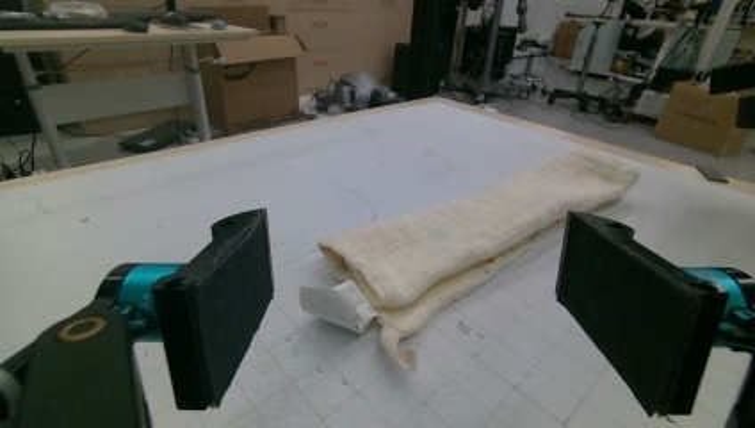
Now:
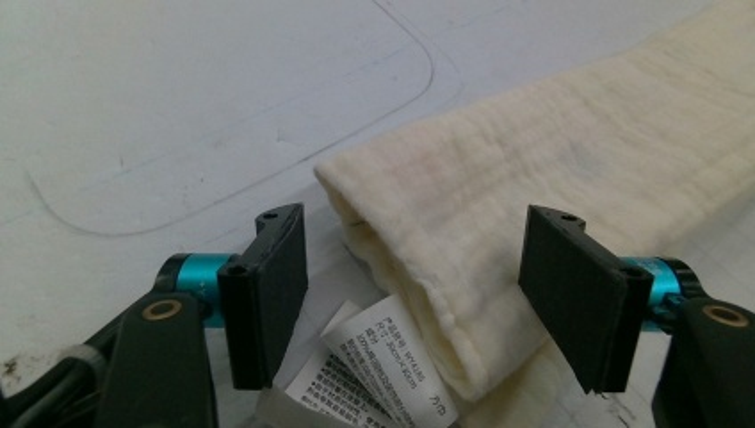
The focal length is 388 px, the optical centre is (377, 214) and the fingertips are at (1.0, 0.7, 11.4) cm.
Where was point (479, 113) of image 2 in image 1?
[393, 224]
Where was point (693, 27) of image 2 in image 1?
[504, 184]
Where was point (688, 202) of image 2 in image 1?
[483, 241]
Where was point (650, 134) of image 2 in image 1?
[471, 222]
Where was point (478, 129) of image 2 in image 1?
[389, 226]
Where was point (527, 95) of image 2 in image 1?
[415, 214]
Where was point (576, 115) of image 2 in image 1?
[437, 219]
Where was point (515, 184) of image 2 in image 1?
[409, 246]
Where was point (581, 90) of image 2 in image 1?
[441, 210]
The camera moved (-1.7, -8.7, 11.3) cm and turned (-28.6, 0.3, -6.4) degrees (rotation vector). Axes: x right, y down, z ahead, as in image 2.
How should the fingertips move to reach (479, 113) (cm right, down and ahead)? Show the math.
Same point in image 1: (393, 224)
Lens distortion: small
Without the rotation = (393, 224) rotated by (28.6, -0.3, 6.4) degrees = (403, 18)
Shift in y = 18 - 113 = -95 px
Pixels from centre = 18 - 214 = -196 px
Depth = (focal length * move down - pixels from centre * move ahead) / shift = (388 * (-8.7) - (-196) * 11.3) / (-95) = (-3375.6 - (-2214.8)) / (-95) = -1160.8 / (-95) = 12.2 cm
Right of the camera = (x - centre x) * depth / focal length = (479 - 377) * 12.2 / 388 = 3.2 cm
Down from the camera = (y - centre y) * depth / focal length = (113 - 214) * 12.2 / 388 = -3.2 cm
From the fingertips = (right, down, depth) - fingertips = (3.2, -3.2, 12.2) - (1.0, 0.7, 11.4) = (2.2, -3.9, 0.8) cm
If I closed now, would that point be between the fingertips? no
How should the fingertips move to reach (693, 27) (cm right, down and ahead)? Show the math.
Same point in image 1: (504, 184)
Lens distortion: small
Without the rotation = (504, 184) rotated by (28.6, -0.3, 6.4) degrees = (539, -19)
Shift in x = 539 - 693 = -154 px
Pixels from centre = 539 - 377 = 162 px
Depth = (focal length * move right - pixels from centre * move ahead) / shift = (388 * (-1.7) - 162 * 11.3) / (-154) = (-659.6 - 1830.6) / (-154) = -2490.2 / (-154) = 16.2 cm
Right of the camera = (x - centre x) * depth / focal length = (693 - 377) * 16.2 / 388 = 13.2 cm
Down from the camera = (y - centre y) * depth / focal length = (27 - 214) * 16.2 / 388 = -7.8 cm
From the fingertips = (right, down, depth) - fingertips = (13.2, -7.8, 16.2) - (1.0, 0.7, 11.4) = (12.2, -8.5, 4.8) cm
If I closed now, would that point be between the fingertips? no
